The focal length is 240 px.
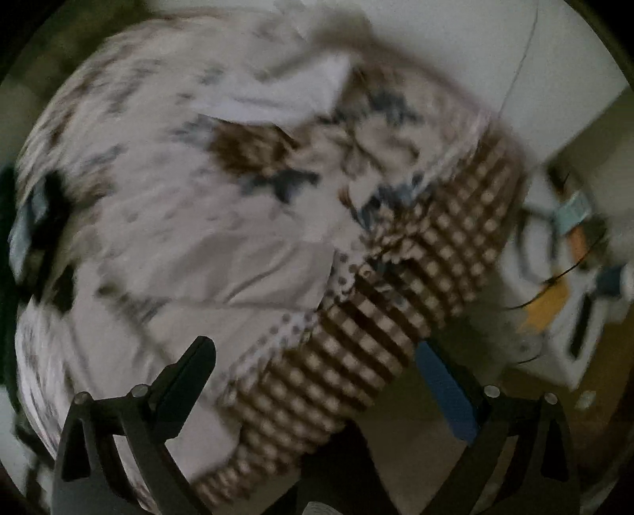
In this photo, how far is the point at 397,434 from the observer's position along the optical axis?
1.774ft

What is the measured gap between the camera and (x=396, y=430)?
542 mm

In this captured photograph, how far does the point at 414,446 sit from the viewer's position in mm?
529

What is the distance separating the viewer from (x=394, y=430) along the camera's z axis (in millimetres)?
543
